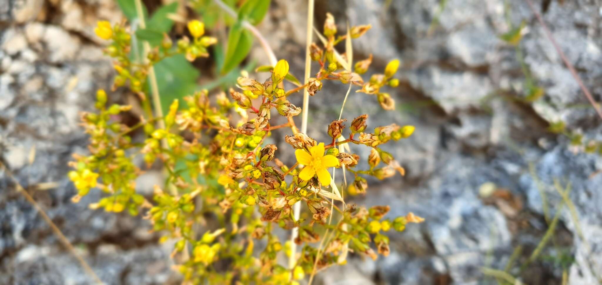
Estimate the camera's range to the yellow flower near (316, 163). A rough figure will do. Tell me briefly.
Maybe 18 centimeters.

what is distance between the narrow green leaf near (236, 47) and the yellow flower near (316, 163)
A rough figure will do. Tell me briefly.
Close to 13 centimeters.

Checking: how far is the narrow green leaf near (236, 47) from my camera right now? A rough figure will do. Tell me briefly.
It's roughly 28 centimeters from the lens.

